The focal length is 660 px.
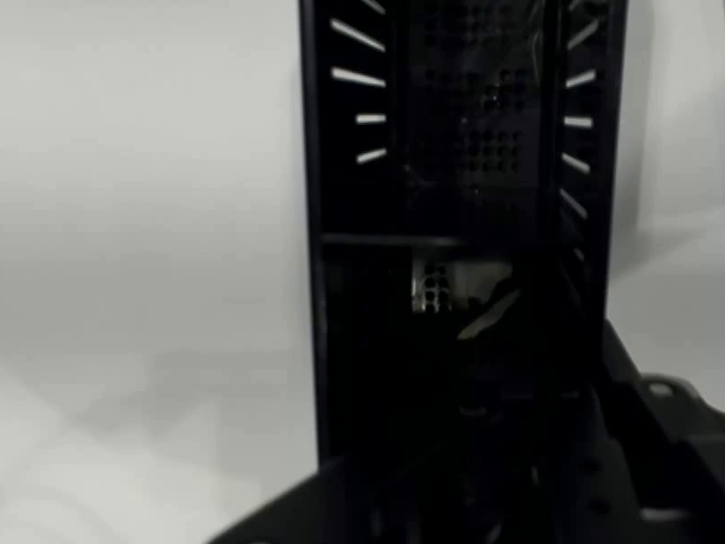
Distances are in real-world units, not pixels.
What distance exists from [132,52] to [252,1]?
1.95 inches

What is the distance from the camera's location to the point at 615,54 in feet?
0.423

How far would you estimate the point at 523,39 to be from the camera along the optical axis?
0.226m

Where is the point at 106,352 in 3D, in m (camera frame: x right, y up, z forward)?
(-0.103, -0.033, 0.288)

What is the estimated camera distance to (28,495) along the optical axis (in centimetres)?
31.2

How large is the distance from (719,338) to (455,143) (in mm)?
120

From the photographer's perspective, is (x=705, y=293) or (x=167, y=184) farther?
(x=167, y=184)

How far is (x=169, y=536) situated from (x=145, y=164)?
160 mm

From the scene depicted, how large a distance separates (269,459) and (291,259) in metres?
0.086

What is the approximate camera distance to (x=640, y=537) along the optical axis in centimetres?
7.7

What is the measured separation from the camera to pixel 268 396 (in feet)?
0.904

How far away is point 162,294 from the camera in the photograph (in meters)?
0.276

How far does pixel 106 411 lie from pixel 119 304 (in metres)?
0.048

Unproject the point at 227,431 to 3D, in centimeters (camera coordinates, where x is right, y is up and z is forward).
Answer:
(-5.5, -6.6, 28.3)

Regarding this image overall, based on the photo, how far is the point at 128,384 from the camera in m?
0.288

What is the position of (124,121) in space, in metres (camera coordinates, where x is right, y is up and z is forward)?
(-0.088, 0.056, 0.264)

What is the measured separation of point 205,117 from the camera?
257mm

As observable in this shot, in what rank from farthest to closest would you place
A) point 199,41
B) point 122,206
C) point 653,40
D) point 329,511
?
point 122,206
point 199,41
point 653,40
point 329,511

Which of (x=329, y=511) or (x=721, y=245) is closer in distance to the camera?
(x=329, y=511)

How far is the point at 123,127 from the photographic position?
0.265 meters

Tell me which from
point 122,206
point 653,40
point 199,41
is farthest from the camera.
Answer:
point 122,206

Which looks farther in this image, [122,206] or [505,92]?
[122,206]

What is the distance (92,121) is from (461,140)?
13.9 cm
